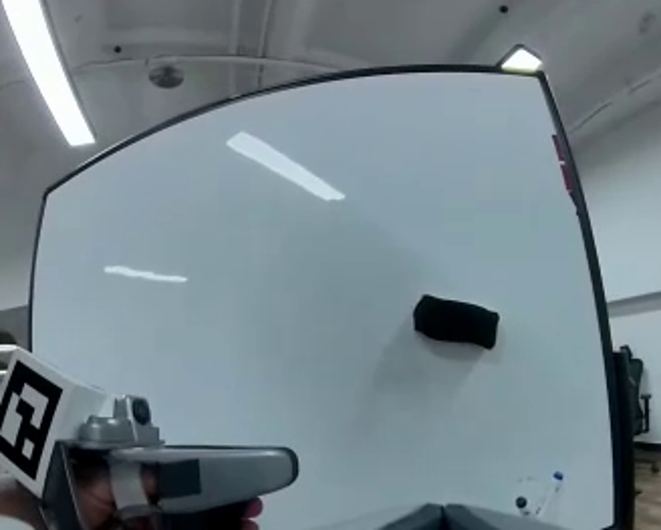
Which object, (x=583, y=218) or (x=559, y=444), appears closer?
(x=559, y=444)

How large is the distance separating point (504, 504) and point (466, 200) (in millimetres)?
494

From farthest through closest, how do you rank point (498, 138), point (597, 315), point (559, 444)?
point (498, 138)
point (597, 315)
point (559, 444)

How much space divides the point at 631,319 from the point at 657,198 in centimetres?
114.1

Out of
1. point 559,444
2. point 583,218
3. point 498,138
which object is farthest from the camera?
point 498,138

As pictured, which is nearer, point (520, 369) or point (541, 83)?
point (520, 369)

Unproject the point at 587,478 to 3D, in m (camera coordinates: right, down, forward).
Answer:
(0.385, 0.323, 0.274)

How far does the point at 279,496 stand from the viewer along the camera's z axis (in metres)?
0.398

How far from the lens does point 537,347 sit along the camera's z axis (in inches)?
14.46

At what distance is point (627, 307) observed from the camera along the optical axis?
1.868 m

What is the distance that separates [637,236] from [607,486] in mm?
2796

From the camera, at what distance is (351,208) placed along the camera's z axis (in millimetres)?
505

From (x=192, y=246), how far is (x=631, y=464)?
83.8 centimetres

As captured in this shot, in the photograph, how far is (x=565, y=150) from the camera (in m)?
0.457

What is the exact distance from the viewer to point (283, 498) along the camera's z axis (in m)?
0.395

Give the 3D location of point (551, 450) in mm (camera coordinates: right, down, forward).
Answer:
(318, 269, 310)

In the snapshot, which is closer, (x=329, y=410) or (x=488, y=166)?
(x=329, y=410)

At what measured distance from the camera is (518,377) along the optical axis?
360 millimetres

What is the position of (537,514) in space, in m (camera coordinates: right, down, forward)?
(0.292, 0.375, 0.280)

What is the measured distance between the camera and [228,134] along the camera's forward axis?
617mm

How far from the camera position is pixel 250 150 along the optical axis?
0.590 metres

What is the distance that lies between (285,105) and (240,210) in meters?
0.224

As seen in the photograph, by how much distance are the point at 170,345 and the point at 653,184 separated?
329.0 centimetres
